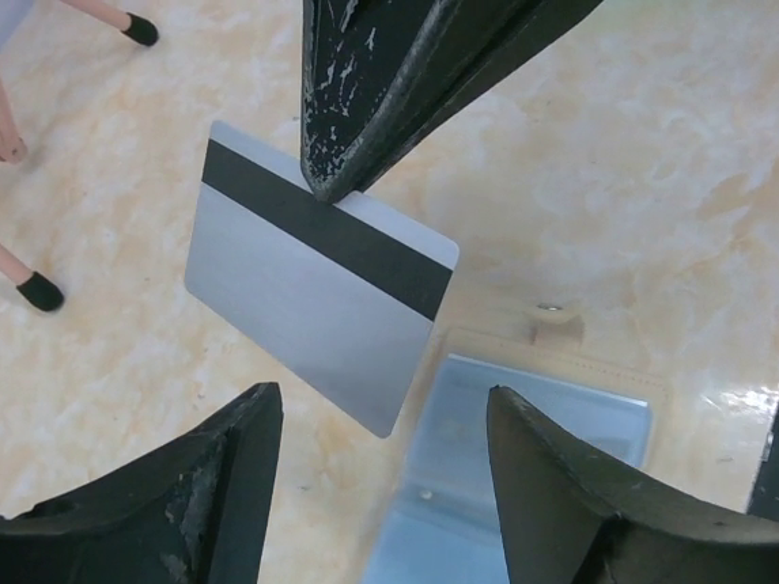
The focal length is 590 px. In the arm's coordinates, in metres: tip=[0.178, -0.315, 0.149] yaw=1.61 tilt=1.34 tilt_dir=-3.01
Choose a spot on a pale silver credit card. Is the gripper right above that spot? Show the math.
Pale silver credit card: pixel (324, 275)
Where the gripper would land: (379, 402)
Error right in the picture ≈ -0.006 m
Error up in the picture ≈ 0.026 m
Picture right, in the arm's axes = (cos(yaw), sin(yaw)) = (cos(1.61), sin(1.61)) = (-0.039, 0.999)
Picture up, in the arm's axes = (-sin(yaw), cos(yaw)) = (-0.999, -0.039)
Move = error right × picture right + error up × picture up = -0.006 × (-0.039, 0.999) + 0.026 × (-0.999, -0.039) = (-0.026, -0.007) m
Goal = tip + move = (0.178, -0.315) + (-0.026, -0.007) = (0.152, -0.322) m
Length of the move = √((-0.026)² + (-0.007)²) = 0.027 m
Lined up (within 0.02 m)? 0.027 ≥ 0.02, so no
